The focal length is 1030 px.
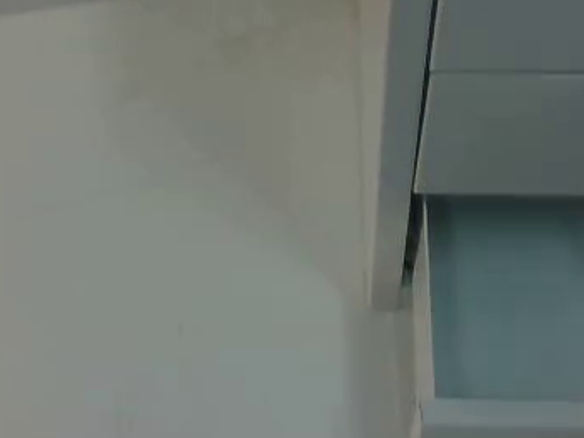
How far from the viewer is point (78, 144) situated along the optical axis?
1.994ft

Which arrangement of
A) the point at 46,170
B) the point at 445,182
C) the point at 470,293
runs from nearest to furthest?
the point at 445,182 → the point at 470,293 → the point at 46,170

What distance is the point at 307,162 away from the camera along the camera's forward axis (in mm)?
596

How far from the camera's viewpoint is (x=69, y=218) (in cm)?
57.5

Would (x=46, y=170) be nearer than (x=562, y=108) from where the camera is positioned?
No

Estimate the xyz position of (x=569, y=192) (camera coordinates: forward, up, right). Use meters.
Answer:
(0.454, 0.012, 0.123)

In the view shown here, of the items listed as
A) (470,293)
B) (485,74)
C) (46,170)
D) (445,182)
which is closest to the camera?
(485,74)

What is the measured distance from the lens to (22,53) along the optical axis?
65.5 centimetres

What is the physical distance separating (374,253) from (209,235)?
0.355 feet

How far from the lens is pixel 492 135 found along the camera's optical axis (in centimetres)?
42.1

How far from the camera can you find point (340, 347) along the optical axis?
0.520m

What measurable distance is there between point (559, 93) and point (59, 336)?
0.278 meters

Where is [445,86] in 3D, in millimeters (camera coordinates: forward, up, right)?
(398, 51, 59)

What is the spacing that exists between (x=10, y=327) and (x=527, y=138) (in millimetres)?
278

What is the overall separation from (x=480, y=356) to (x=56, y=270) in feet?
0.747

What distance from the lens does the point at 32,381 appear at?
51.2 centimetres

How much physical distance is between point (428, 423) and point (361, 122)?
0.834 ft

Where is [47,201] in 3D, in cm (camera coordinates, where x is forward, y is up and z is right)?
(58.2, 1.0, -13.5)

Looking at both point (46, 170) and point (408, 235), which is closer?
point (408, 235)

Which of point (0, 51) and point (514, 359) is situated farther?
point (0, 51)

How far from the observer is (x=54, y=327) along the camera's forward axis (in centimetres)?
53.1

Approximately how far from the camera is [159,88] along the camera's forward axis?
0.634m

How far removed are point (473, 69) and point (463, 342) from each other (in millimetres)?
155
